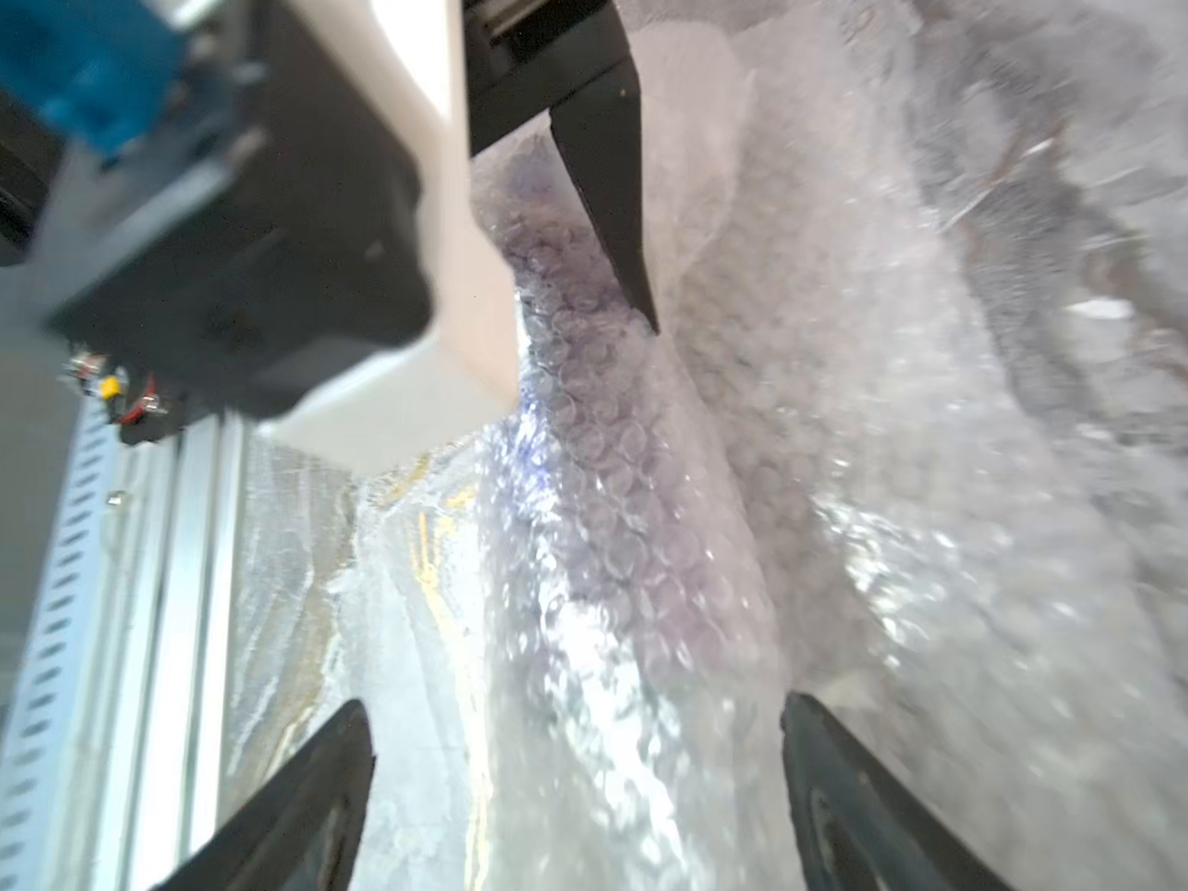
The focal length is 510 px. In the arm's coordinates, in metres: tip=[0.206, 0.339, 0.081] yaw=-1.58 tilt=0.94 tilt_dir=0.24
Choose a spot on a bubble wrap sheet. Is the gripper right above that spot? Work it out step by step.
Bubble wrap sheet: pixel (950, 485)
Where the gripper would land: (656, 715)
Error right in the image ≈ 0.090 m
Error up in the image ≈ 0.058 m
Image right, in the arm's axes = (cos(yaw), sin(yaw)) = (cos(-1.58), sin(-1.58)) = (-0.009, -1.000)
Image up, in the arm's axes = (-sin(yaw), cos(yaw)) = (1.000, -0.009)
Move = error right · image right + error up · image up = 0.090 · (-0.009, -1.000) + 0.058 · (1.000, -0.009) = (0.057, -0.091) m
New position = tip + move = (0.206, 0.339) + (0.057, -0.091) = (0.263, 0.248) m
Length of the move = √(0.057² + (-0.091)²) = 0.107 m
Lined up (within 0.02 m)? 0.107 ≥ 0.02, so no
